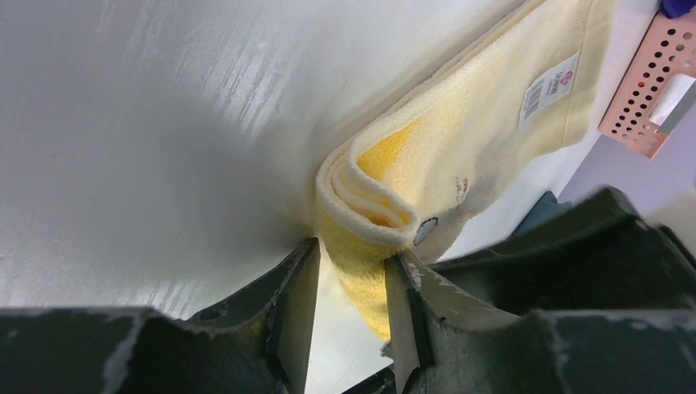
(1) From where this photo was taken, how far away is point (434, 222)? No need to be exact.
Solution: 20 centimeters
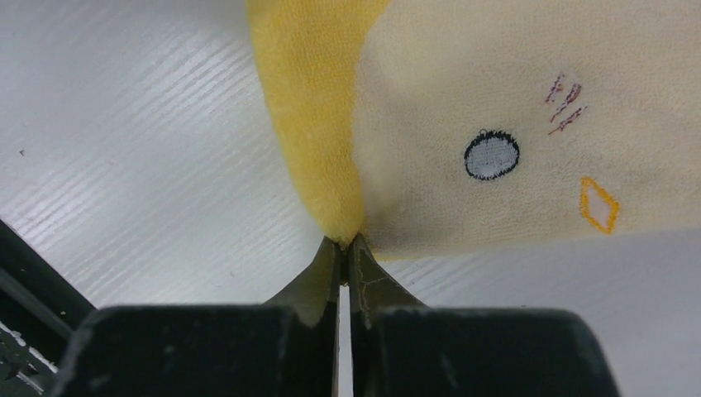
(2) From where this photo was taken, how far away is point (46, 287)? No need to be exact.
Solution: 17 centimeters
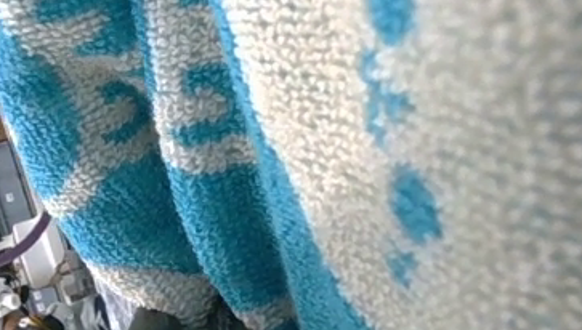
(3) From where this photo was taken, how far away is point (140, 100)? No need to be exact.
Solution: 11 centimeters
